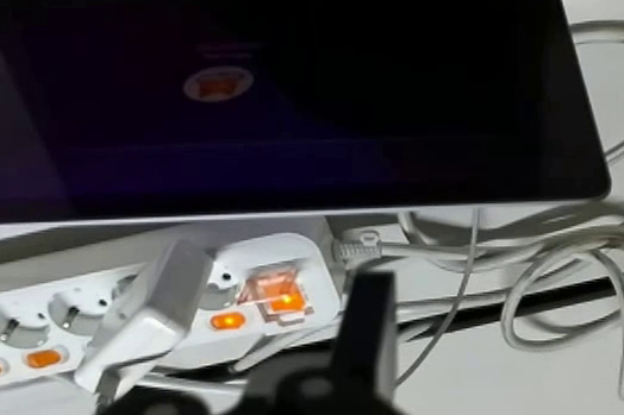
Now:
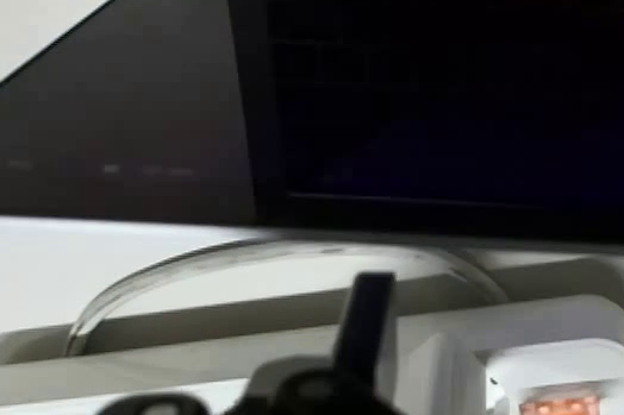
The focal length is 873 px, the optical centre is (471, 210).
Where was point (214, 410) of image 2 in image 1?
[43, 304]
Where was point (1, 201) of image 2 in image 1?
out of view
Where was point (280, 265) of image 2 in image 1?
hidden
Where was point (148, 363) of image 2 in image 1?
out of view
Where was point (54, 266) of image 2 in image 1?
out of view
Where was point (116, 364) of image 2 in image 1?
out of view
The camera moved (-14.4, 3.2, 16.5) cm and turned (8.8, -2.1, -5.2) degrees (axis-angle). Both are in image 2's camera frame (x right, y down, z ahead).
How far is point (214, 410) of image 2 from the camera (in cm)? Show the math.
Match in image 1: (43, 304)
Lens distortion: small
Without the rotation = (43, 304) rotated by (-8.8, 2.1, 5.2) degrees = (59, 401)
Disparity in x = 59 - 214 = -155 px
Pixels from centre = 59 - 471 = -412 px
Depth = (focal length * move right - pixels from centre * move ahead) / disparity = (873 * (-14.4) - (-412) * 16.5) / (-155) = (-12571.2 - (-6798)) / (-155) = -5773.2 / (-155) = 37.2 cm
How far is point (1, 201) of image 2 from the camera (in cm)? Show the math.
Match in image 1: out of view, so can't triangulate
Depth by eye ≈ 13.8 cm
